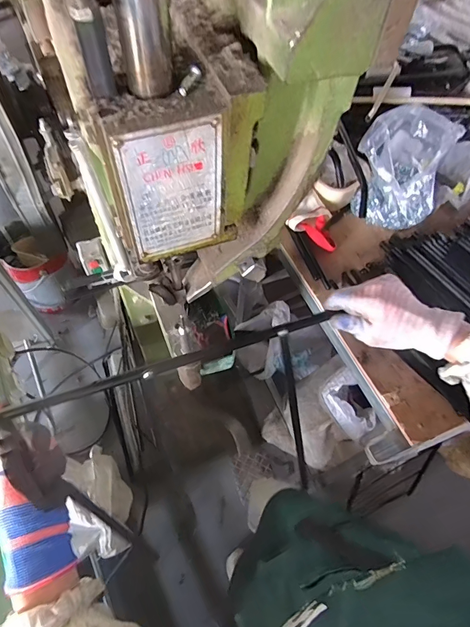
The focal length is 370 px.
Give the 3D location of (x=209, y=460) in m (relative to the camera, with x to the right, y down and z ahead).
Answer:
(-0.092, 0.521, 1.256)

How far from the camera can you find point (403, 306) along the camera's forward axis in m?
0.43

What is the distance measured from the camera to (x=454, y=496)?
131.3 centimetres

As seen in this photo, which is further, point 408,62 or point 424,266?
point 408,62

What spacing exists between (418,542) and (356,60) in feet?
5.33

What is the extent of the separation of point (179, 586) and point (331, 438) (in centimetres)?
74.9

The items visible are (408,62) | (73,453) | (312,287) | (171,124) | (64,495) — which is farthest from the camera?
(73,453)

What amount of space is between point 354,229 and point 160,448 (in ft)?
3.08

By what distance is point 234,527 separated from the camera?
3.966 ft

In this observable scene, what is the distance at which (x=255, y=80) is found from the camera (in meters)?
0.25

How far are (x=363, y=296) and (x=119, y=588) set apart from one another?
120.7cm

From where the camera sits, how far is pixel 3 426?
29.5 cm

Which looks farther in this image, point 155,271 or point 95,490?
point 95,490

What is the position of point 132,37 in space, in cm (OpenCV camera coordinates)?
(-6.1, -16.0, 22.6)

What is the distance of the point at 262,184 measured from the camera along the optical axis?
352 mm

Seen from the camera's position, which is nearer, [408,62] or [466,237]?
[466,237]

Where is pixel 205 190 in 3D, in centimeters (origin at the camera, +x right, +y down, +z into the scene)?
(-2.4, -9.3, 29.1)

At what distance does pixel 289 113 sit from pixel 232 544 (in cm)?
129.5

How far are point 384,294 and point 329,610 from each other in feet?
1.02

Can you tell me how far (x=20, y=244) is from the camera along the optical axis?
154.6cm

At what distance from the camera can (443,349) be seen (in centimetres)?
43.2

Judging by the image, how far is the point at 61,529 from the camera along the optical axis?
31.0 centimetres

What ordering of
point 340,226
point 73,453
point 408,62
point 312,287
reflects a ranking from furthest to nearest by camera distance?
point 73,453 > point 408,62 > point 340,226 > point 312,287
